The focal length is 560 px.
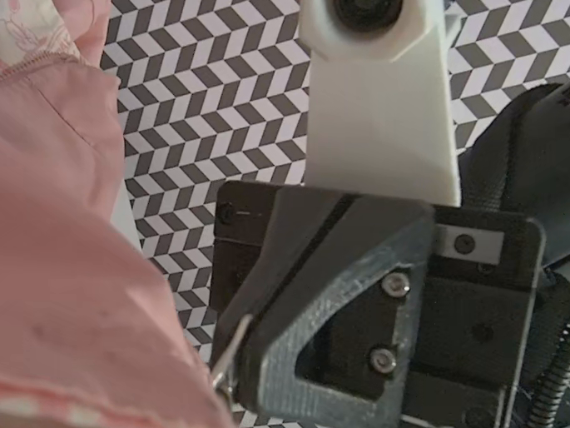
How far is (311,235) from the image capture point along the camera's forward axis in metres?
0.171

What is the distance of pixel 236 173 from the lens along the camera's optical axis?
0.681 metres

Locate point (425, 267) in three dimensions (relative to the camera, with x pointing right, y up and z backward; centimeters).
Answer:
(4.1, -1.6, -18.5)

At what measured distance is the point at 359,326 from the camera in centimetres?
17.8

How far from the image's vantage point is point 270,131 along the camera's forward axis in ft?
2.179

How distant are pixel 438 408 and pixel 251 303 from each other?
7.2 centimetres

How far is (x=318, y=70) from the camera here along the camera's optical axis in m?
0.192

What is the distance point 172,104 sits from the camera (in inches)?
26.14

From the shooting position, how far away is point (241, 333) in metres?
0.145

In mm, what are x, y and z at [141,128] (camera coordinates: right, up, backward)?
(-176, 96, -676)

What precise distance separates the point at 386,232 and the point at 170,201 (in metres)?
0.553

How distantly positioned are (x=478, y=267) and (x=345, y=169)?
0.049 m

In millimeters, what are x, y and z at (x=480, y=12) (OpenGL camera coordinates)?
(187, 188, -640)

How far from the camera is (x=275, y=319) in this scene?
0.481 feet

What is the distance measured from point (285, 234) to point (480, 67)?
52.7 centimetres

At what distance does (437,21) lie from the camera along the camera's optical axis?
7.04 inches
